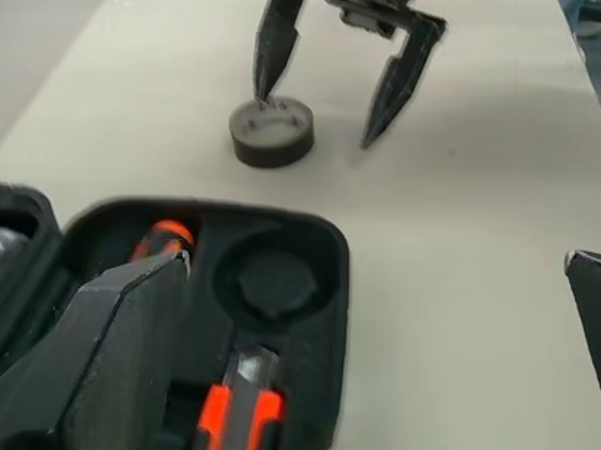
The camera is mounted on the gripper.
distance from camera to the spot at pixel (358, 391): 23.4 cm
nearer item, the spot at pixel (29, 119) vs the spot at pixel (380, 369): The spot at pixel (380, 369)
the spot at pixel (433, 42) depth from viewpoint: 31.1 cm
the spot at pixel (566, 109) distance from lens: 35.9 cm
